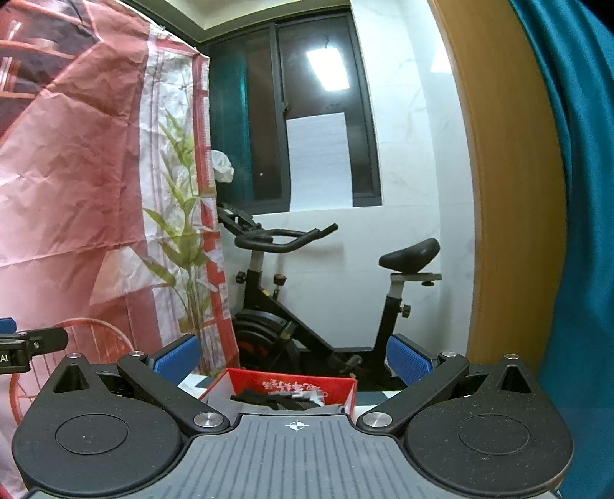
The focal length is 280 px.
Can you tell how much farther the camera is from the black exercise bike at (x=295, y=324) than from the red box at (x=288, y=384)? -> The black exercise bike at (x=295, y=324) is 58.9 cm farther back.
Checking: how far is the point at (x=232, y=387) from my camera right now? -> Roughly 64.5 cm from the viewpoint.
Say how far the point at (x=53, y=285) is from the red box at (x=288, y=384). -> Looks like 56.0 cm.
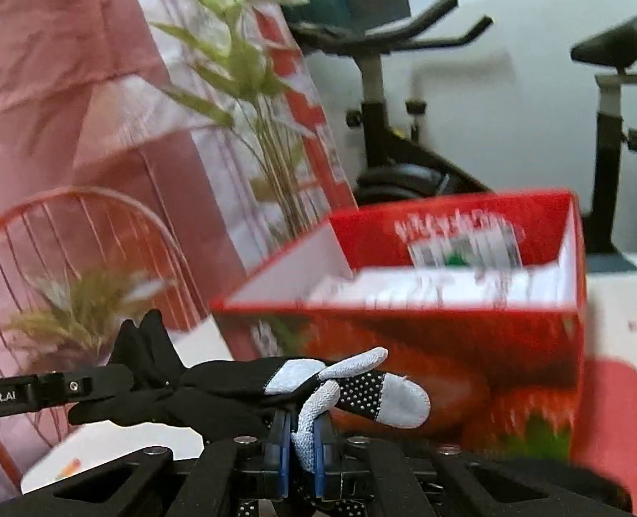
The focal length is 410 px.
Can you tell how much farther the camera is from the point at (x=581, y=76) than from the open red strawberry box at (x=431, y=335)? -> The point at (x=581, y=76) is 64.8 cm farther back.
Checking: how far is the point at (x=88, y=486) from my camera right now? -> Roughly 6.3 cm from the viewpoint.
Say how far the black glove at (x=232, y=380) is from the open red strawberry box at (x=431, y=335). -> Looks like 13.7 cm.
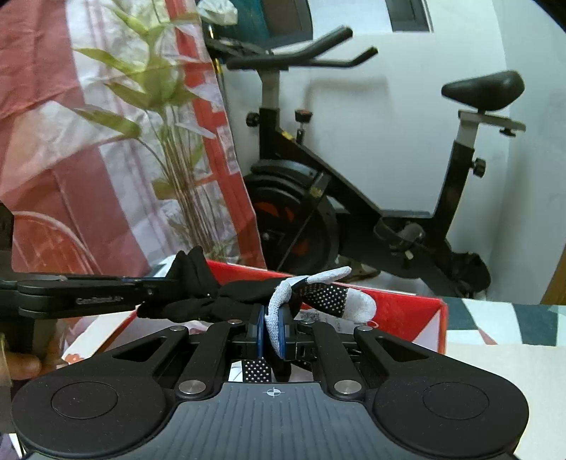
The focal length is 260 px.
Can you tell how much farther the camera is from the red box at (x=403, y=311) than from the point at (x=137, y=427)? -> The red box at (x=403, y=311) is 17.7 cm farther back.
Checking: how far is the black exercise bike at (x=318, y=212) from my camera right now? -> Roughly 83.5 cm from the viewpoint.
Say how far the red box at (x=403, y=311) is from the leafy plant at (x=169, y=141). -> Looks like 58.4 cm.
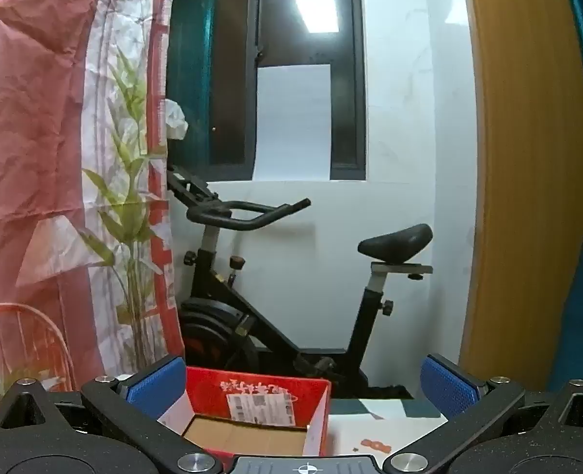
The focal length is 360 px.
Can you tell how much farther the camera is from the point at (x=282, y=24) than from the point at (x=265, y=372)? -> The point at (x=282, y=24) is 23.8 cm farther back.
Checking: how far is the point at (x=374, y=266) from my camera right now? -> Roughly 113.0 cm from the viewpoint.
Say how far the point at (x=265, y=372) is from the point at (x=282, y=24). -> Looks like 151.8 cm.
